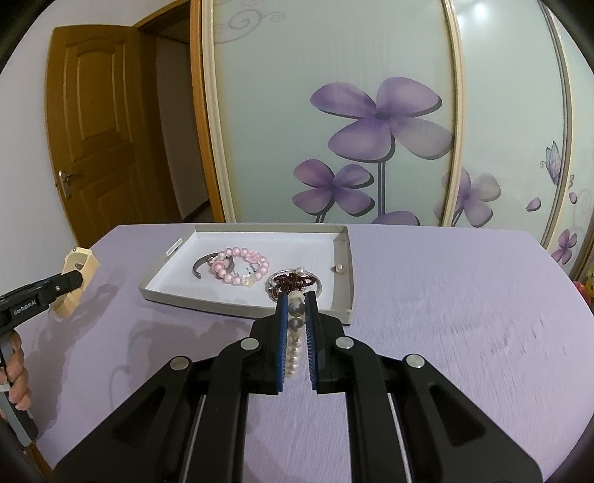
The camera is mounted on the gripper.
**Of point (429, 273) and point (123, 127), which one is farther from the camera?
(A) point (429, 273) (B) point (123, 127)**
(B)

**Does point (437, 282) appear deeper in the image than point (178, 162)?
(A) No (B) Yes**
(A)

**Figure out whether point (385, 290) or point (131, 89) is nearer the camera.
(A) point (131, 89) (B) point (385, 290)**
(B)

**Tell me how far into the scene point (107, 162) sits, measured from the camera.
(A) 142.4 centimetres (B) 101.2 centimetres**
(B)

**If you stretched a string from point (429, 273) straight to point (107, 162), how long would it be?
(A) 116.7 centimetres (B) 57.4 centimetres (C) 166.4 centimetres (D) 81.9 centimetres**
(C)

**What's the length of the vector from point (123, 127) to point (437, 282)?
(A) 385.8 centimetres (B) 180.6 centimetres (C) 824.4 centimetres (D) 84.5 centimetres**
(B)

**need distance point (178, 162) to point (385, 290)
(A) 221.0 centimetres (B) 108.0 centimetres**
(A)

